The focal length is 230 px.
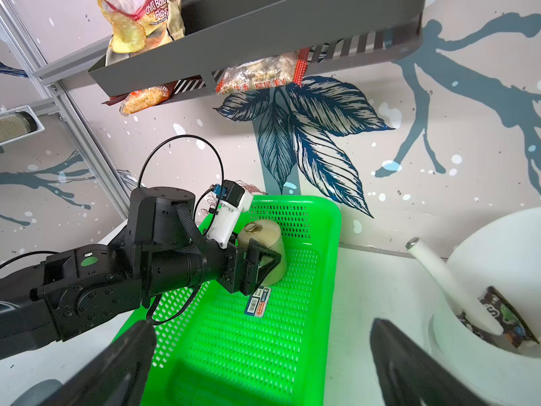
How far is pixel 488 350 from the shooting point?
0.21 metres

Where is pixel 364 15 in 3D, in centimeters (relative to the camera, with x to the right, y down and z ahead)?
(6.9, -12.9, 17.0)

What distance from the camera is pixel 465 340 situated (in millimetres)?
230

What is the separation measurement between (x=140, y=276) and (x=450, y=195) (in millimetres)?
475

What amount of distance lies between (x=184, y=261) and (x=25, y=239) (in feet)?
1.94

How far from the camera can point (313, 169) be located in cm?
46.3

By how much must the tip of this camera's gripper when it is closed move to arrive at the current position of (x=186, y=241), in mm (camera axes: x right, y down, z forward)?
(-102, -5, 185)

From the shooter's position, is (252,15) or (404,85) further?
(404,85)

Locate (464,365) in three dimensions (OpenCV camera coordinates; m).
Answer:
(0.203, 0.159, 0.249)

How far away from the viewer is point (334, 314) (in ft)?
1.19

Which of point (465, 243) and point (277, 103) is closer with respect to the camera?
point (465, 243)

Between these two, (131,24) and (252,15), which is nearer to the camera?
(252,15)

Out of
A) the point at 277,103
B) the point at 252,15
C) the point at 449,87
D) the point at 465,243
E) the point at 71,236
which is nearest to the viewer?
the point at 252,15

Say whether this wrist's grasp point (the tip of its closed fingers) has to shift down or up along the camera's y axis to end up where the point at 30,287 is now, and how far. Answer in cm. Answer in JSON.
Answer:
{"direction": "down", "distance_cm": 2.1}

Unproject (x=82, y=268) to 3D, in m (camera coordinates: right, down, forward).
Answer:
(-0.188, 0.061, 0.219)

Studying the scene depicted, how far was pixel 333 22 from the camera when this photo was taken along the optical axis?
17.9cm

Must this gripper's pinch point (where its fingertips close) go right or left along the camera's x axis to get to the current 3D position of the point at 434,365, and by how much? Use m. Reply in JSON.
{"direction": "right", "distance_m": 0.052}

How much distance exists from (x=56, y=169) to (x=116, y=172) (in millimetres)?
146

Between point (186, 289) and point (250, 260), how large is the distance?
140 millimetres

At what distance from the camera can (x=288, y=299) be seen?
1.291 feet

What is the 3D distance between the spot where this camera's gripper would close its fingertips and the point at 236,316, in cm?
32.4

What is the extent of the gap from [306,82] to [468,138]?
0.25m

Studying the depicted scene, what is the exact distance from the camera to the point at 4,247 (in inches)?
20.73

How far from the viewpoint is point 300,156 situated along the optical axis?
0.46 m

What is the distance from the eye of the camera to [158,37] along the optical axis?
268mm

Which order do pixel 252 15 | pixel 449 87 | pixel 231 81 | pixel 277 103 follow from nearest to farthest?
pixel 252 15
pixel 231 81
pixel 449 87
pixel 277 103

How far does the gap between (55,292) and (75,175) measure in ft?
2.02
